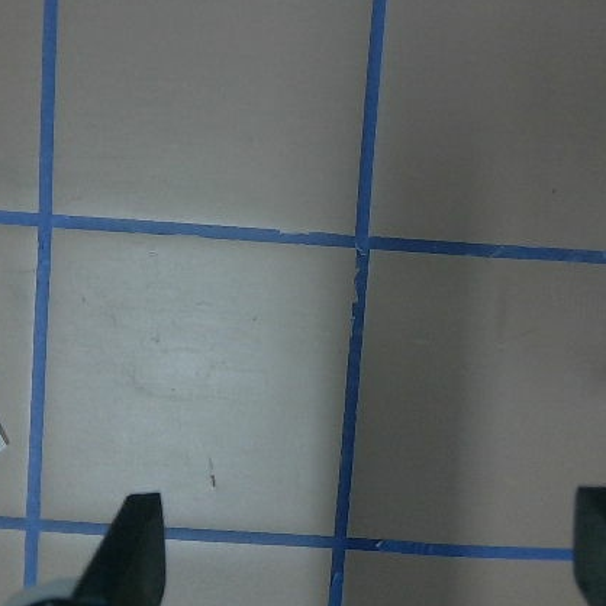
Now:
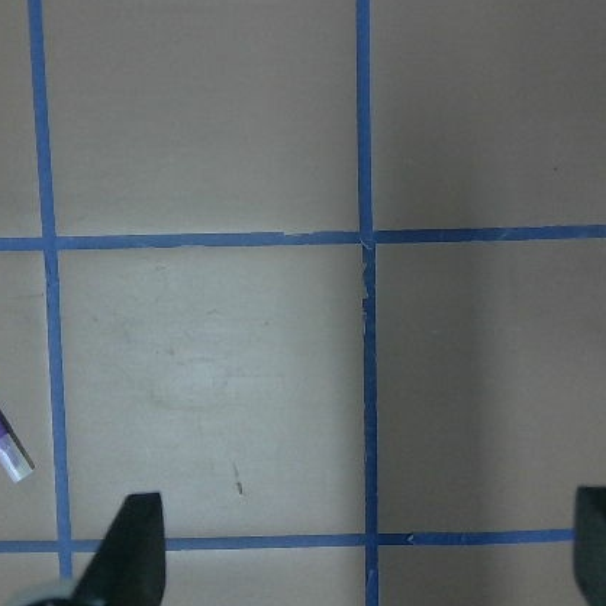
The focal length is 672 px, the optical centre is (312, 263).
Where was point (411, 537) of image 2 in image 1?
[379, 543]
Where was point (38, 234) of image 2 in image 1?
[34, 209]
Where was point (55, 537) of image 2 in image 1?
[24, 514]
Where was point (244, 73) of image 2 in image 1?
[254, 68]
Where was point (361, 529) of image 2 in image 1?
[330, 532]
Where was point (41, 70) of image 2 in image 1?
[51, 46]
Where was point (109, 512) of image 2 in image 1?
[80, 494]
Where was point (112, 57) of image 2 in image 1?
[124, 40]
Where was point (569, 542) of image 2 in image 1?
[535, 560]
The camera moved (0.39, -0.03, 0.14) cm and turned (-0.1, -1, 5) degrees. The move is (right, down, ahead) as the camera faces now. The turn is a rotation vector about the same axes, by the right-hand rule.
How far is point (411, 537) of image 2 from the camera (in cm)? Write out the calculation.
Same point in image 1: (379, 543)
Lens distortion: small
Corrected for the turn = (379, 543) rotated by (0.1, 1, -5) degrees = (415, 535)
Parallax in x = 415 - 411 = 4 px, too small to triangulate
Depth ≈ 53.0 cm
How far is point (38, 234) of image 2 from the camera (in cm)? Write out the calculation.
Same point in image 1: (34, 209)
Lens distortion: small
Corrected for the turn = (34, 209) rotated by (0.1, 1, -5) degrees = (44, 232)
Parallax in x = 44 - 38 = 6 px, too small to triangulate
Depth ≈ 50.8 cm
